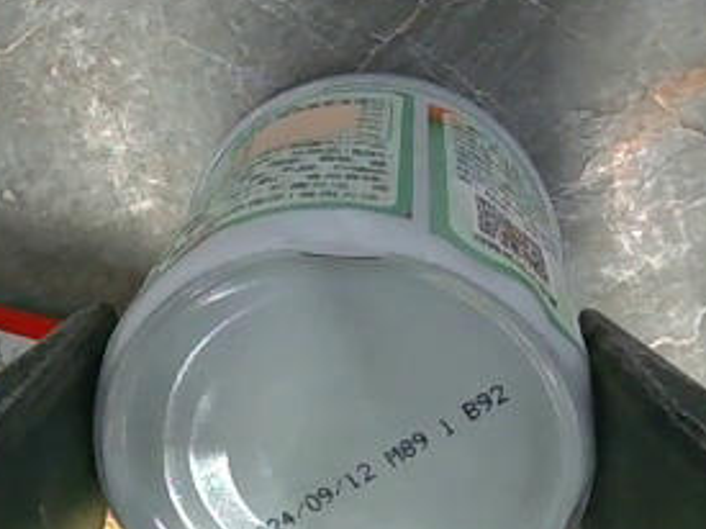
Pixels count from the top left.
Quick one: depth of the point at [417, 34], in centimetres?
That's 17.5 centimetres.

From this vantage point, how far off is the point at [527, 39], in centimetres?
Looks like 17.4 centimetres.

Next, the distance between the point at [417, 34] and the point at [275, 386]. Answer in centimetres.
Somewhere around 7.8 centimetres.

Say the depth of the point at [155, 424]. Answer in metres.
The camera is 0.127 metres from the point at [155, 424].

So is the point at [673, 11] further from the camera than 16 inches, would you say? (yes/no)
no

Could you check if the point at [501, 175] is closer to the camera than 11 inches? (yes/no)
yes

